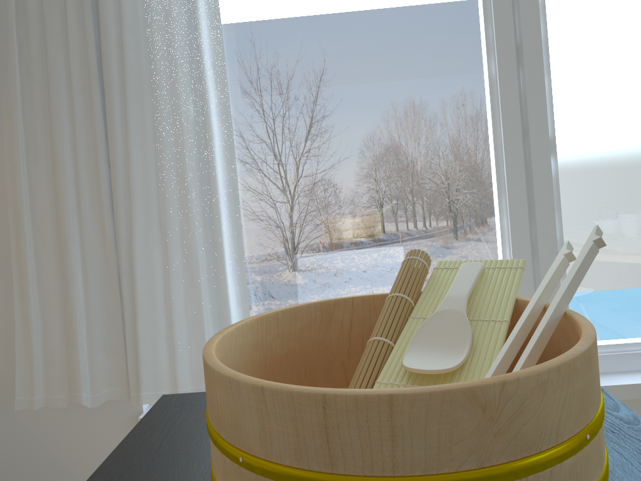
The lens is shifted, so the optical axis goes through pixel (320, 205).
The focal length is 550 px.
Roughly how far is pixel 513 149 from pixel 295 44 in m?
0.83

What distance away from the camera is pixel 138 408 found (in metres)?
1.87

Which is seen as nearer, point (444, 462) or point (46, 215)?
point (444, 462)

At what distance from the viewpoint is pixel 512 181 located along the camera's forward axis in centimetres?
187

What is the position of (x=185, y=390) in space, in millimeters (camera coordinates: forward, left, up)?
(1733, 422, -578)

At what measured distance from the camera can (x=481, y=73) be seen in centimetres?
190

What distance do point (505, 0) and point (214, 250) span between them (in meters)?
1.27

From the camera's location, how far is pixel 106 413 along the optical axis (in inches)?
74.0

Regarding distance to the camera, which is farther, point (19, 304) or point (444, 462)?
point (19, 304)

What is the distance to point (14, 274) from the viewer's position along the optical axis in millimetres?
1810

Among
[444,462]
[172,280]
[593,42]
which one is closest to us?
[444,462]

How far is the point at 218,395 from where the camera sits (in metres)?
0.46

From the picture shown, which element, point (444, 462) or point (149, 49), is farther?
point (149, 49)

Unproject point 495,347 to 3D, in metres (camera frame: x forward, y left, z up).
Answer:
(0.57, -0.18, -0.15)

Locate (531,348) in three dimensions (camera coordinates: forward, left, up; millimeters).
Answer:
(513, -195, -132)

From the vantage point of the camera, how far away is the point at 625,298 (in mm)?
1896

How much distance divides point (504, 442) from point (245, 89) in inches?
66.7

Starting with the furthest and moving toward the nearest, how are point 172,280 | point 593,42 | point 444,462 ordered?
point 593,42, point 172,280, point 444,462

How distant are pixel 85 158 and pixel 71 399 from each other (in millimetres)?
772

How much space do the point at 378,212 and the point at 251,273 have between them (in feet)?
1.61

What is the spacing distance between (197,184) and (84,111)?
17.1 inches

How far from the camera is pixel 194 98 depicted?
5.95ft

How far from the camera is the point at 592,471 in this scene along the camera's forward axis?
43cm
